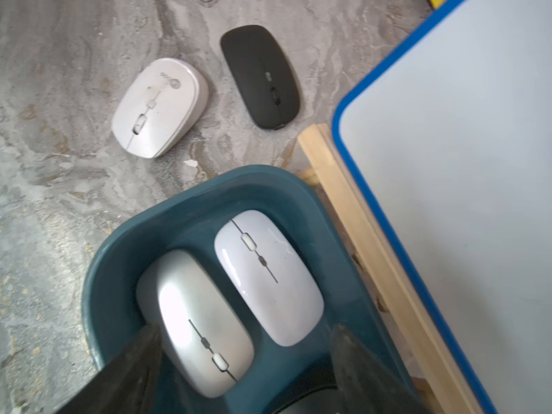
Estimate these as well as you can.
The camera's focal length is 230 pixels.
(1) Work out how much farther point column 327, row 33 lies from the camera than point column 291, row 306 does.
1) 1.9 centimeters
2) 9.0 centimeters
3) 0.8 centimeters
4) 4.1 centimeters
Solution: 2
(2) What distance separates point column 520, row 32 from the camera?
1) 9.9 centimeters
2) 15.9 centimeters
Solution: 1
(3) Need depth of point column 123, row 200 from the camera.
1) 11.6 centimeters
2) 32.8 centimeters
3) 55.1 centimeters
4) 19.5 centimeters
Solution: 4
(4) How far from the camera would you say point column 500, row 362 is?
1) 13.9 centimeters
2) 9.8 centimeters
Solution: 1
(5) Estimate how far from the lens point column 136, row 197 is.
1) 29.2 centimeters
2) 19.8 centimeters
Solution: 2
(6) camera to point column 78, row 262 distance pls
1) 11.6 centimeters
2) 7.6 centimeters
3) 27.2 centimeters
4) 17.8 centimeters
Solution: 4
